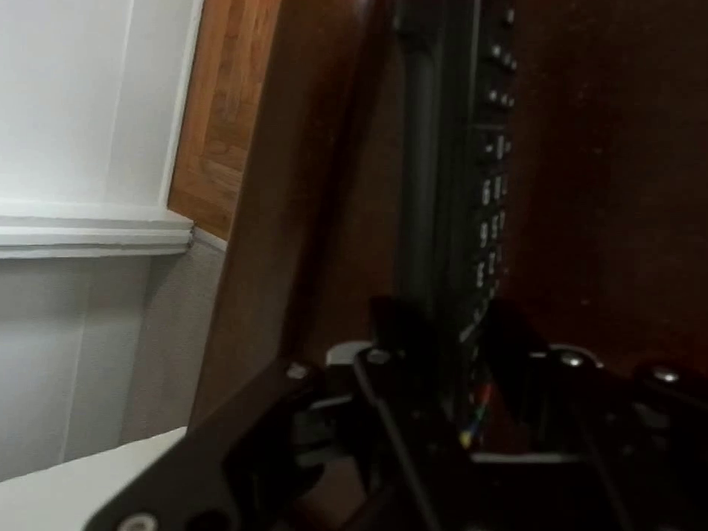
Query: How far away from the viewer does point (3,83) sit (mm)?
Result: 1088 millimeters.
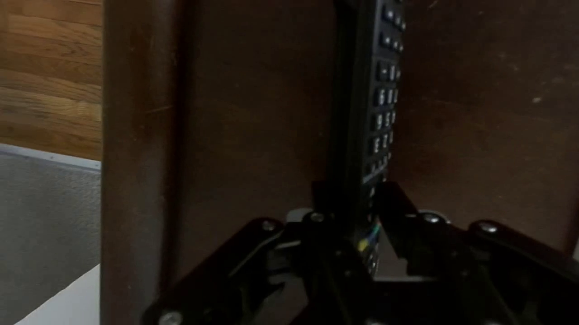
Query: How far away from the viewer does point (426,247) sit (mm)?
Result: 104 millimeters.
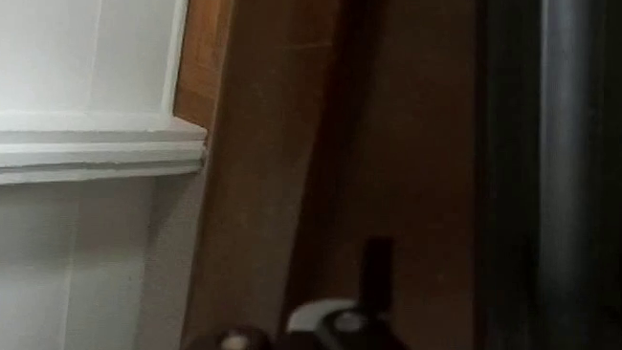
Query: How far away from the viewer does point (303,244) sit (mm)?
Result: 251 millimeters.
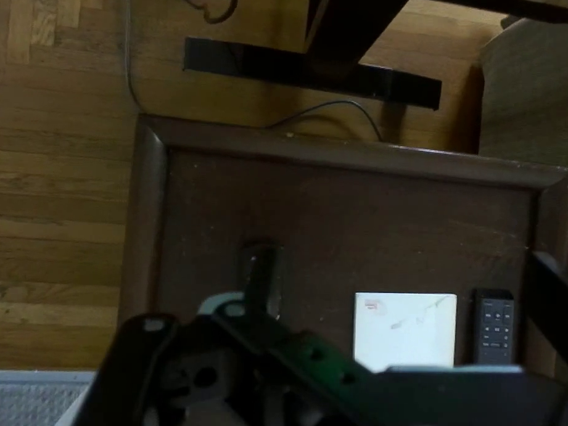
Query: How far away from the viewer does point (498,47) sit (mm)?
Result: 1101 millimeters.
